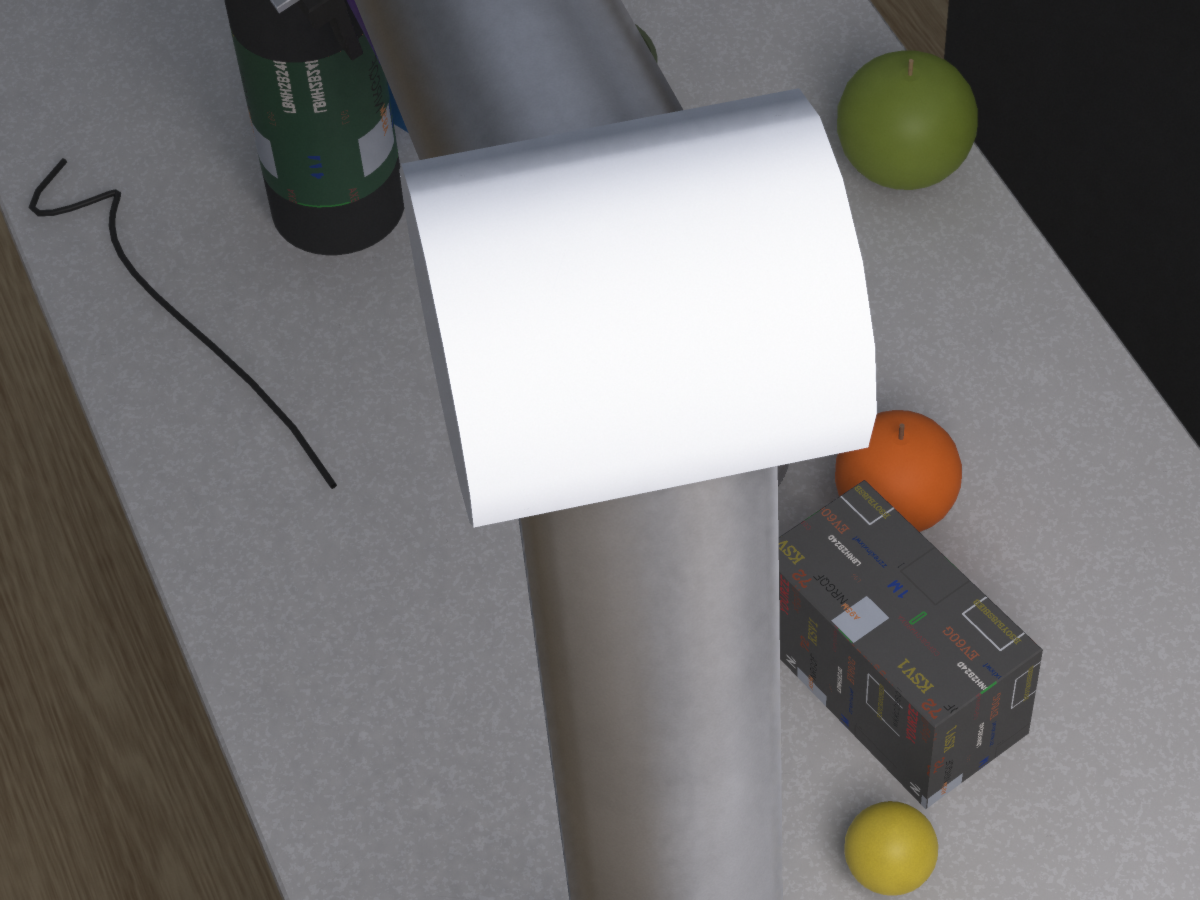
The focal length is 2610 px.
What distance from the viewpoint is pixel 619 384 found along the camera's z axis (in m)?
0.589

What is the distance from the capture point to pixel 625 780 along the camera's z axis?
728 mm

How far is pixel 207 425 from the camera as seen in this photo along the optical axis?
138.3 centimetres

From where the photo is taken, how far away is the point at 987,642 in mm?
1191

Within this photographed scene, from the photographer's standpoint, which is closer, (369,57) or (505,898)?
(505,898)

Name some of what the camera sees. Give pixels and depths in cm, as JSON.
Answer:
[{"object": "ball", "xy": [891, 848], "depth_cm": 117.1}]

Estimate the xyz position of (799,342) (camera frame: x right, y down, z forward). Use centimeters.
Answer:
(4.5, -2.4, 59.3)

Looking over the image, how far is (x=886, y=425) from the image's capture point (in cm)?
129.1

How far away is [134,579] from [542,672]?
1711mm

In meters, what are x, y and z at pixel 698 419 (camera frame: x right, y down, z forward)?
(0.023, -0.007, 0.599)

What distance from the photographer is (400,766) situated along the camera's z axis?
125.4cm

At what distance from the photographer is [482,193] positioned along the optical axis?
1.954 feet

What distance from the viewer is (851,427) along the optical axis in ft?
2.011

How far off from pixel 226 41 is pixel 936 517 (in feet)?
1.790

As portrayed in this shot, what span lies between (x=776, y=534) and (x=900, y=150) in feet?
2.467

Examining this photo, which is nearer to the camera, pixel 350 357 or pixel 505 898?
pixel 505 898

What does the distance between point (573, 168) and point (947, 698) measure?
0.623 m

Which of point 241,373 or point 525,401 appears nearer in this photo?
point 525,401
